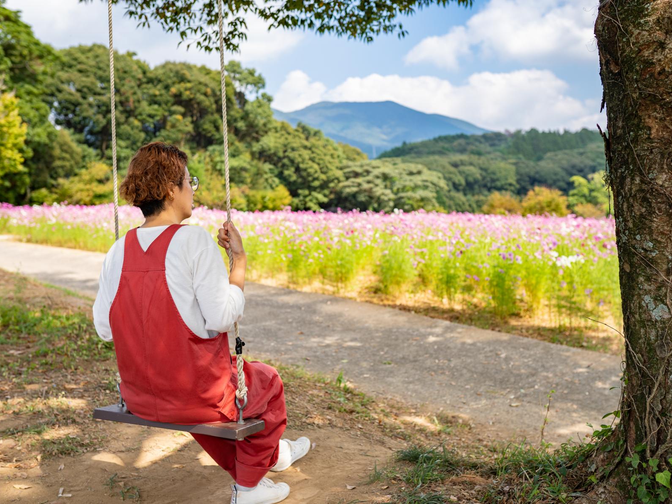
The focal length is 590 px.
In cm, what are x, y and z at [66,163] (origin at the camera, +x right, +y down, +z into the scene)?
(-1295, -428, 2827)

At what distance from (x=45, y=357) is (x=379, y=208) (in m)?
32.4

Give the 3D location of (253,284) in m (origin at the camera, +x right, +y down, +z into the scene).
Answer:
(-1.39, 0.55, 9.95)

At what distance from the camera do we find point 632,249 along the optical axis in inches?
88.3

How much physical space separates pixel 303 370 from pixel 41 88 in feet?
88.0

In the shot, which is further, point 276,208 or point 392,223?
point 276,208

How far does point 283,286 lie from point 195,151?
1033 inches

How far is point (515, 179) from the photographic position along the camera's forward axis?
174 feet

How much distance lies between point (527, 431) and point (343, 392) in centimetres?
144

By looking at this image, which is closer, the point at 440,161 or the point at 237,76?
the point at 237,76

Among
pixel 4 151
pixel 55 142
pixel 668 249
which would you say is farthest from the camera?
pixel 55 142

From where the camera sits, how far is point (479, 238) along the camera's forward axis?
865 centimetres

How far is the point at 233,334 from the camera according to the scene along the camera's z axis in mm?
7439

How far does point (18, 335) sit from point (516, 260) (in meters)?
5.71

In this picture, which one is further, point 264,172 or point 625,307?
point 264,172

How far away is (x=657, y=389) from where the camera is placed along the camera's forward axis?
7.16 feet

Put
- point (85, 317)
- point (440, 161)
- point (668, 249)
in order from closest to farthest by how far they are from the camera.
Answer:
1. point (668, 249)
2. point (85, 317)
3. point (440, 161)

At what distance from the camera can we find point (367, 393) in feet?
16.6

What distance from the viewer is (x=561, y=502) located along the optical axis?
2.32m

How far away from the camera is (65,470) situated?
3150 millimetres

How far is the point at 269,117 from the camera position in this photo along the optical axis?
38.0 metres

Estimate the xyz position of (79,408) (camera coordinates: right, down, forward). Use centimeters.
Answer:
(-173, 105, 395)

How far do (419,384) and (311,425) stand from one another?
1.72 meters
